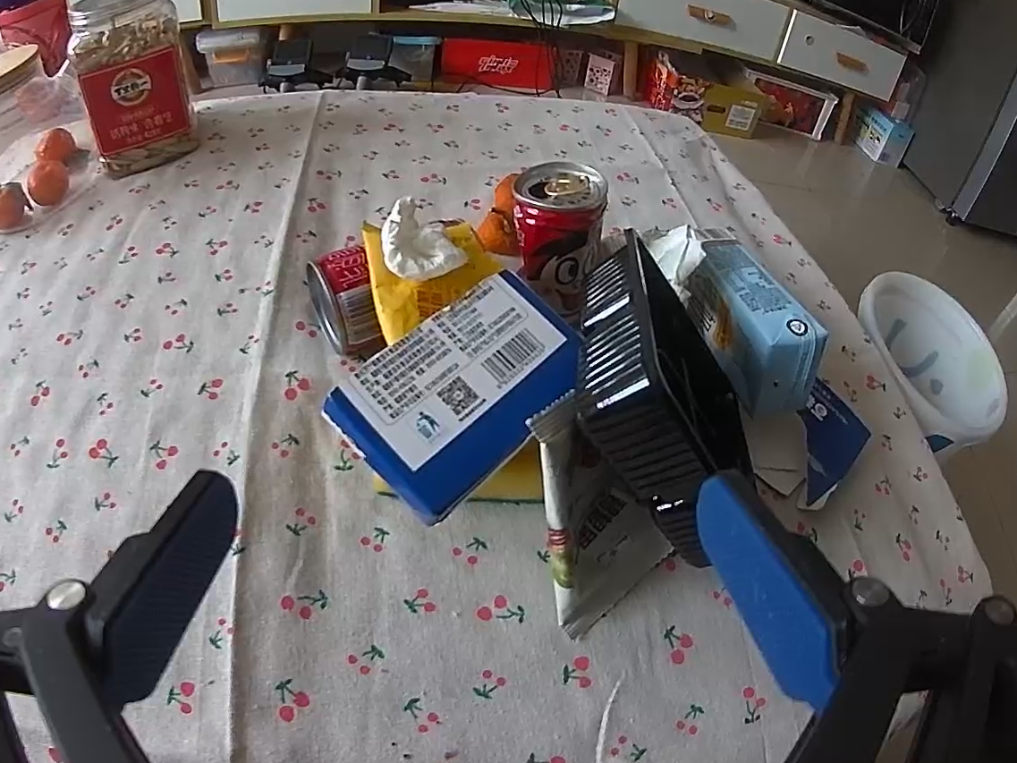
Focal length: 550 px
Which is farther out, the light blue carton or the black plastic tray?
That would be the light blue carton.

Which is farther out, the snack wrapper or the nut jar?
That would be the nut jar.

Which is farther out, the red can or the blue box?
That would be the red can.

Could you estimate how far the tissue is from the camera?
Maybe 9.1 in.

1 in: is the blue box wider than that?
yes

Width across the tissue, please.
Around 1.3 in across.

